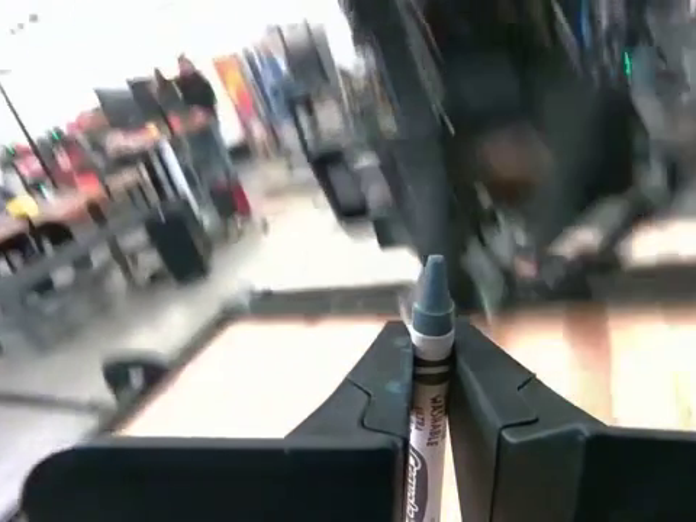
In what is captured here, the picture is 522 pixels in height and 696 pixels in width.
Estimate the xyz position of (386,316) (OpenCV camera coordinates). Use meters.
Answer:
(0.053, 0.075, 0.631)

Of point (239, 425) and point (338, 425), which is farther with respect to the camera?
point (239, 425)

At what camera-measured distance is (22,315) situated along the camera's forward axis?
3.388 metres

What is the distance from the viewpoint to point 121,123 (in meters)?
4.253

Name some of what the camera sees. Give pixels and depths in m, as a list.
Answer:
- grey-blue tipped crayon (429, 313): 0.088 m

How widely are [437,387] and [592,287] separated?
1.652 feet

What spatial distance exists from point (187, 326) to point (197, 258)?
87.7 cm

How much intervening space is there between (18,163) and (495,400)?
465.1 centimetres

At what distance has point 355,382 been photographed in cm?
7.3

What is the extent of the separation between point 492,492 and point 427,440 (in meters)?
0.024

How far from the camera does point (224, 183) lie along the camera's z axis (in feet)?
15.587

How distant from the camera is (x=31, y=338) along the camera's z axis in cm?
343.3

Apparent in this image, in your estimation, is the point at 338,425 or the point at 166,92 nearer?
the point at 338,425

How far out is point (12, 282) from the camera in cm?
324.7

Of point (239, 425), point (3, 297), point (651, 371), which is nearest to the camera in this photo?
point (651, 371)

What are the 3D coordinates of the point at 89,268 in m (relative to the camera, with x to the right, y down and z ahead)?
(-2.160, 0.068, 4.070)

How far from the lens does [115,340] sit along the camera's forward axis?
3.163m

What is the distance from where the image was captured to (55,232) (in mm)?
3516
